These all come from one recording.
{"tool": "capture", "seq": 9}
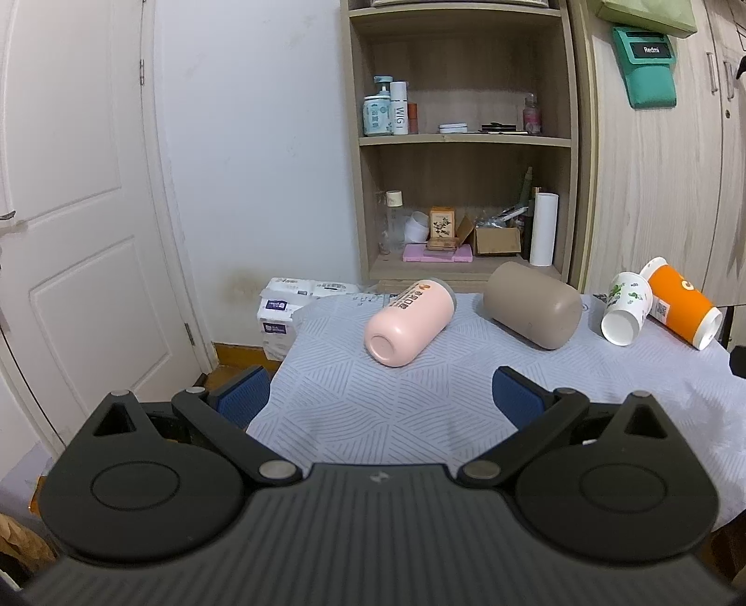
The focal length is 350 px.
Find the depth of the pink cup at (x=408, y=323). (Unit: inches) 13.4
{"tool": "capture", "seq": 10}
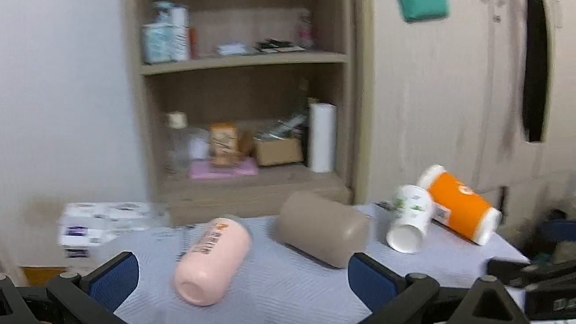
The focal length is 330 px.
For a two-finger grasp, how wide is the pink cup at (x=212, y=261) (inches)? 2.5
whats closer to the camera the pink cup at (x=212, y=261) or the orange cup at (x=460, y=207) pink cup
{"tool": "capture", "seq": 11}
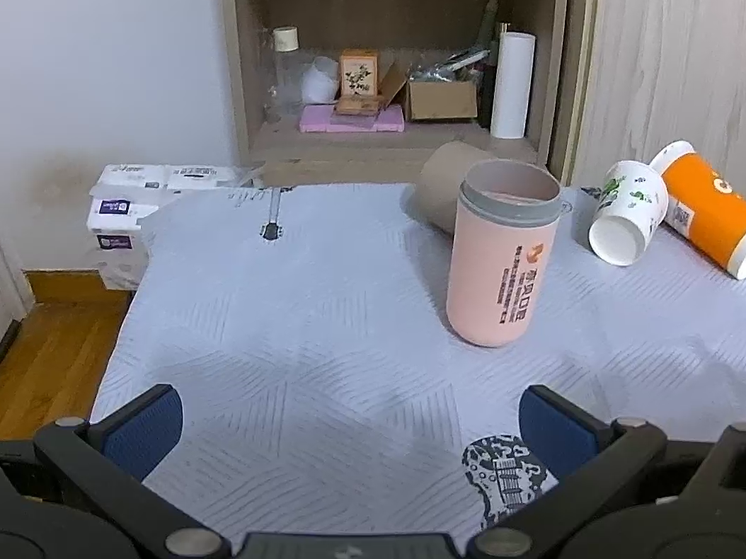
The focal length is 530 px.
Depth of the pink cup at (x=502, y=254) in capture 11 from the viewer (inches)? 11.5
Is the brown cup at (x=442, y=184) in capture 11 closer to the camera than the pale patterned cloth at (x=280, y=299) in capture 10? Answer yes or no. No
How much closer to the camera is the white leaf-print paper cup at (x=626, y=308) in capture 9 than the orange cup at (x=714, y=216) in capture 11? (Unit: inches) 2.8
